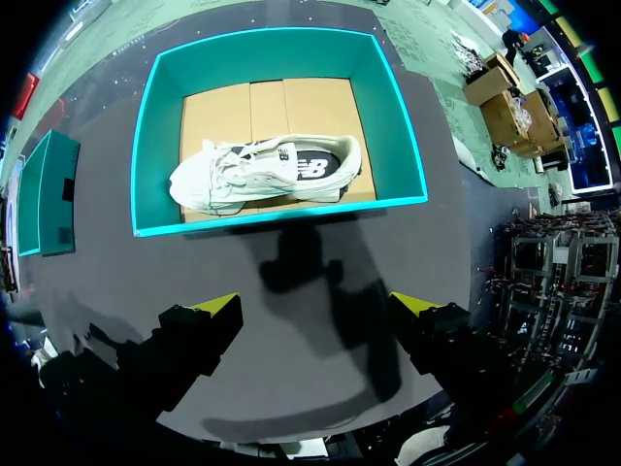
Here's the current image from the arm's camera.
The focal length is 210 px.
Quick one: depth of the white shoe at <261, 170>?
Approx. 9.5 in.
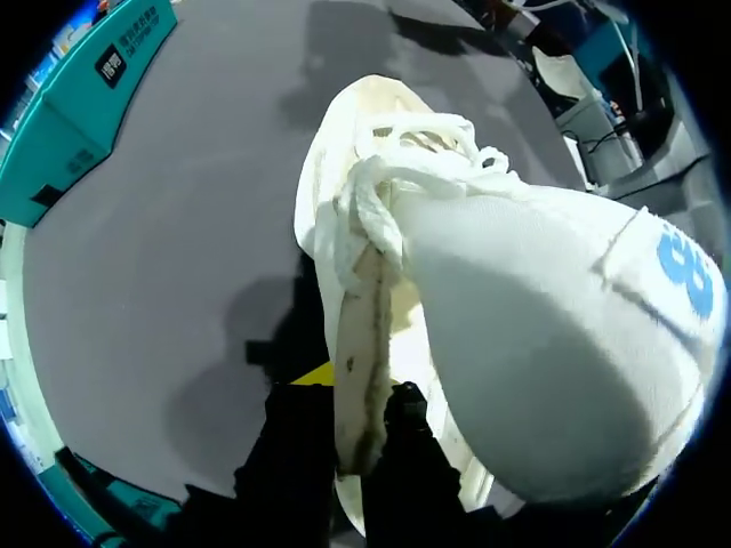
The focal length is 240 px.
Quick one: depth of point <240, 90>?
Approx. 6.4 in.
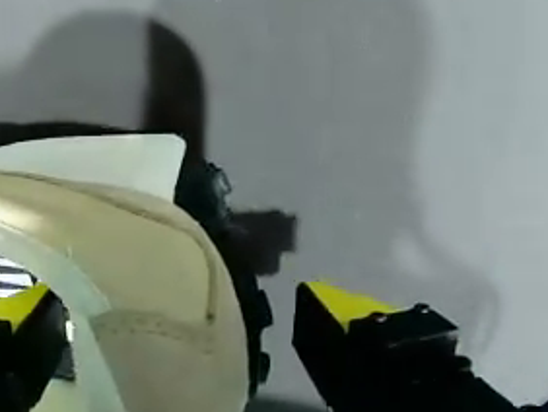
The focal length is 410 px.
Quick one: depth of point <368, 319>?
Approx. 3.5 in.
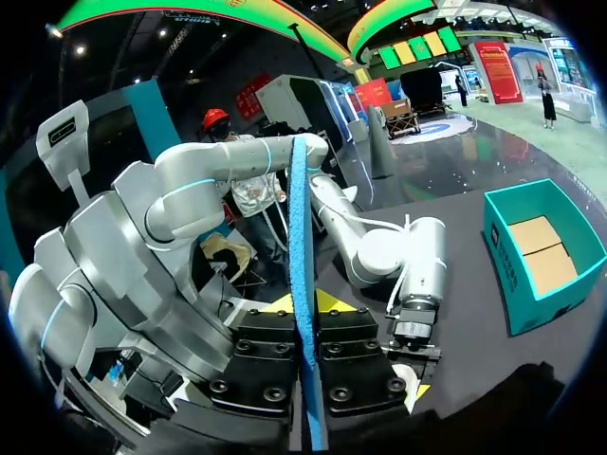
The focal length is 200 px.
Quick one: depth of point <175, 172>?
Approx. 12.1 in.
